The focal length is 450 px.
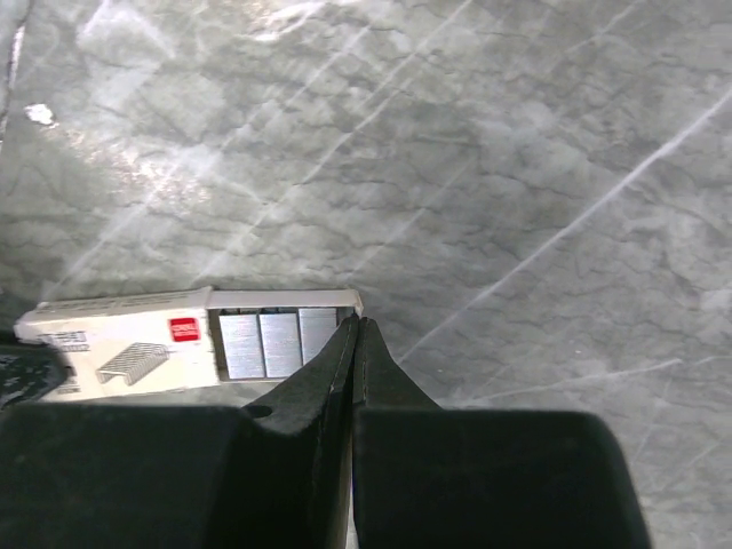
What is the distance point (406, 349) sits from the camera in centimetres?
17.2

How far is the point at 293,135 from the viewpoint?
138mm

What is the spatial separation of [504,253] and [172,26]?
0.12 m

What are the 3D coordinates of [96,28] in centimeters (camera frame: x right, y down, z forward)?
(-7.6, -6.7, 12.3)

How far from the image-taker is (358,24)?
129mm

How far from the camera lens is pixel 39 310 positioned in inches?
5.60

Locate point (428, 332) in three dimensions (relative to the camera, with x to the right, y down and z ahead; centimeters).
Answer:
(2.0, 2.2, 17.0)

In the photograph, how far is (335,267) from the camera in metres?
0.16

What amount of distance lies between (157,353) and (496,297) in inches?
4.66

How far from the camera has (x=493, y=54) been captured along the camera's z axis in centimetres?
13.6

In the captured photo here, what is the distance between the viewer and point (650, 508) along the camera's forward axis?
22.1cm

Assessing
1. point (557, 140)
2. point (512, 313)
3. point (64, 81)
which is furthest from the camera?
point (512, 313)

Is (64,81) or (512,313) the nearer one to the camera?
(64,81)

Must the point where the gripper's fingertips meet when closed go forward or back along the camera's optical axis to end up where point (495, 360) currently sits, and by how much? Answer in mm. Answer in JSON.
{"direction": "forward", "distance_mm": 29}

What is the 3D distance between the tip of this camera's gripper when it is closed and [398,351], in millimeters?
29

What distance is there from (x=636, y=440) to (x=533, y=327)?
0.09 meters

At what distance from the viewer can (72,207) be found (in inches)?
5.51

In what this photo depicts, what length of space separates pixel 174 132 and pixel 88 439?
0.12m

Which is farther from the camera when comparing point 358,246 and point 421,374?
point 421,374

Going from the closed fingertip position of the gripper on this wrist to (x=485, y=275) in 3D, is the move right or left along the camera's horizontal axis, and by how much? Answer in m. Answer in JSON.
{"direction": "right", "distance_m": 0.046}

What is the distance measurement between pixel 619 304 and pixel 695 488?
12.2cm

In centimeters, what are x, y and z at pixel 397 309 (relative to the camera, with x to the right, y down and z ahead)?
(0.8, 1.3, 16.5)

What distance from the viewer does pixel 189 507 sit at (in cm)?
3.0

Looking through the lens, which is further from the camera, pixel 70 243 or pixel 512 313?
pixel 512 313

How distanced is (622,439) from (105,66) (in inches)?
9.56

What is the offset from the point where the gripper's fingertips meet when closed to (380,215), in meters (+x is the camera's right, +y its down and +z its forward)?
(0.007, -0.037, 0.002)

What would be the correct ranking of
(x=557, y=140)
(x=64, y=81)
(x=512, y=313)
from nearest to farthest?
(x=64, y=81), (x=557, y=140), (x=512, y=313)
